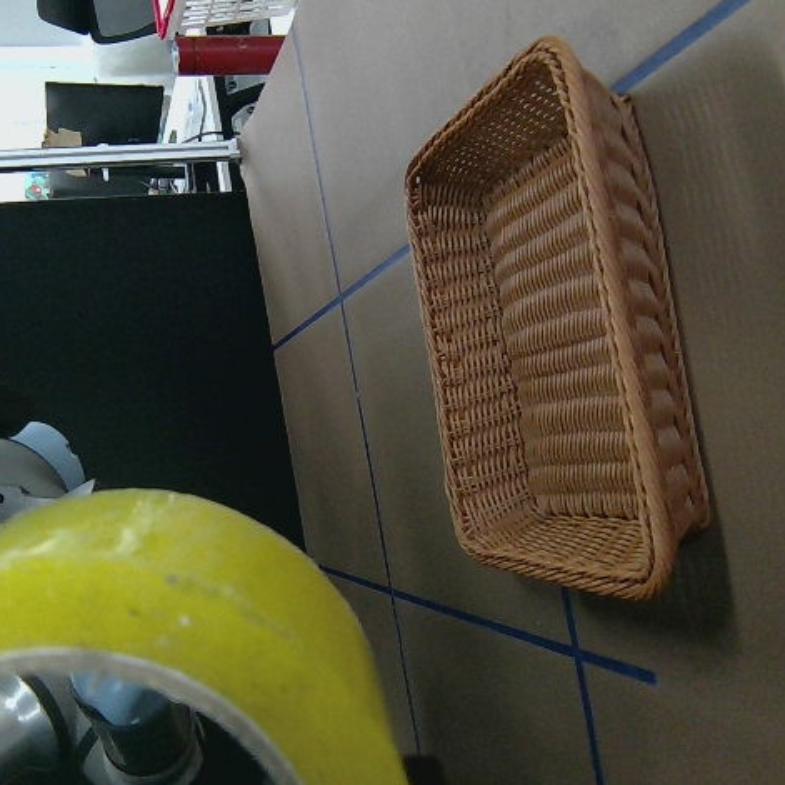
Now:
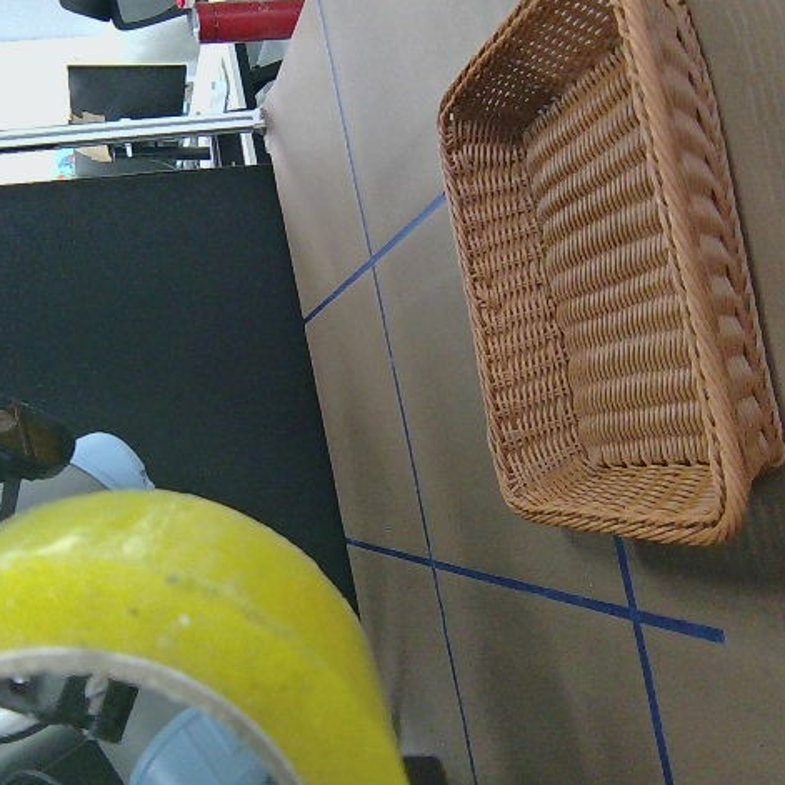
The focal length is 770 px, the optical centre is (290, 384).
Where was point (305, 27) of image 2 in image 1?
[283, 70]
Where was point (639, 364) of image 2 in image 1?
[583, 423]
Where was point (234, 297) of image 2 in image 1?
[205, 322]
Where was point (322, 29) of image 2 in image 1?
[299, 74]
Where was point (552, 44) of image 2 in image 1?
[511, 125]
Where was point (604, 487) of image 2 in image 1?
[550, 535]
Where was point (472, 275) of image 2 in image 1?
[433, 329]
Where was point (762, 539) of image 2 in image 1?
[689, 591]
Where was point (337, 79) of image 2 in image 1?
[312, 121]
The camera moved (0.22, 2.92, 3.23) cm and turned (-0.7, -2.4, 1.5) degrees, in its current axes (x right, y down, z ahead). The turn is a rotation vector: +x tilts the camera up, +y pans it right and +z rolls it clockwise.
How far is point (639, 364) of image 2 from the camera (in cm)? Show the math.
In image 1: (583, 423)
Lens distortion: small
Without the rotation = (583, 423) rotated by (0.7, 2.4, -1.5) degrees = (621, 406)
Shift in y = 406 - 364 = 42 px
Pixels from centre = 406 - 384 = 22 px
Depth = (focal length * move down - pixels from centre * move ahead) / shift = (770 * 2.92 - 22 * 3.23) / 42 = (2248.4 - 71.06) / 42 = 2177.34 / 42 = 51.8 cm
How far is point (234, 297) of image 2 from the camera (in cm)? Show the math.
In image 1: (205, 322)
Lens distortion: small
Without the rotation = (205, 322) rotated by (0.7, 2.4, -1.5) degrees = (236, 315)
Shift in y = 315 - 297 = 18 px
Pixels from centre = 315 - 384 = -69 px
Depth = (focal length * move down - pixels from centre * move ahead) / shift = (770 * 2.92 - (-69) * 3.23) / 18 = (2248.4 - (-222.87)) / 18 = 2471.27 / 18 = 137.3 cm
